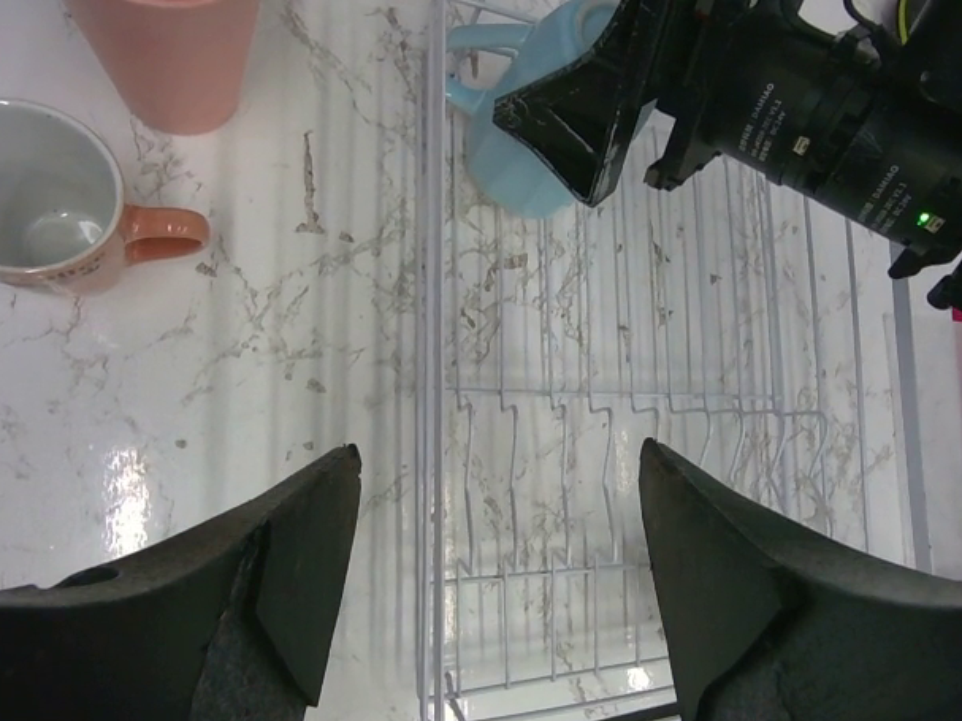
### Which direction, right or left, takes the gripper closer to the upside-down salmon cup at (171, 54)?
Left.

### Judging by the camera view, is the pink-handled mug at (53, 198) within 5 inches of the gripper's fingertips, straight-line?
Nope.

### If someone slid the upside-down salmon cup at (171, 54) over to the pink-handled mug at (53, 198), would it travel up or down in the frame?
Down.

